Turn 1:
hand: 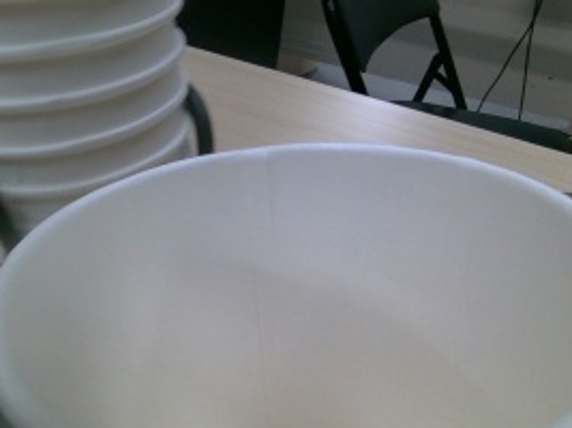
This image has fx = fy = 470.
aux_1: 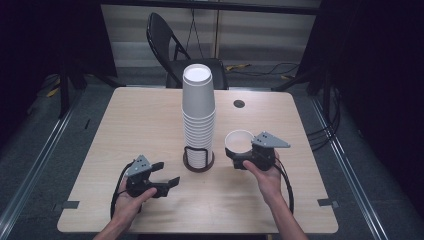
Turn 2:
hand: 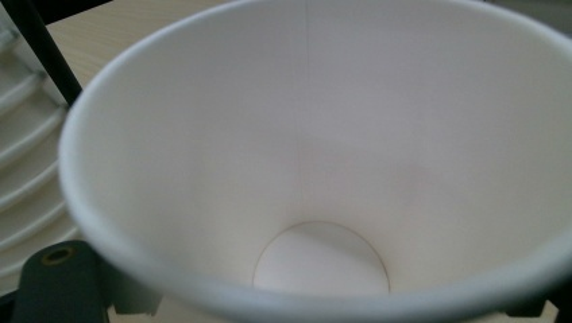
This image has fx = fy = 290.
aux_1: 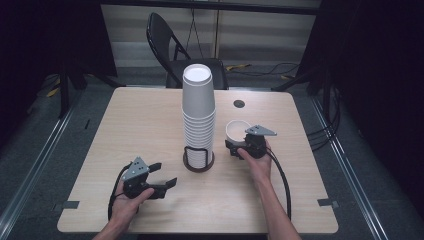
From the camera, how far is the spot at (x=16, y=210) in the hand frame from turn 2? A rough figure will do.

0.10 meters

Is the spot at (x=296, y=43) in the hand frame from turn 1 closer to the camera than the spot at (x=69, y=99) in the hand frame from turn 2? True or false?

false

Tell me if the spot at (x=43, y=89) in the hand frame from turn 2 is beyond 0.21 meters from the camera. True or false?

false

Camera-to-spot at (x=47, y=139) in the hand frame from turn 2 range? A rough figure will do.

0.10 meters

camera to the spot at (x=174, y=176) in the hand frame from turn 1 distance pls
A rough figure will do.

0.10 meters

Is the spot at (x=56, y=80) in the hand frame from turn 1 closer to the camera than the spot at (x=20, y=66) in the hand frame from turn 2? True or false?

false

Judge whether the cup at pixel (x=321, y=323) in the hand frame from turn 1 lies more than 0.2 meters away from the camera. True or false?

false

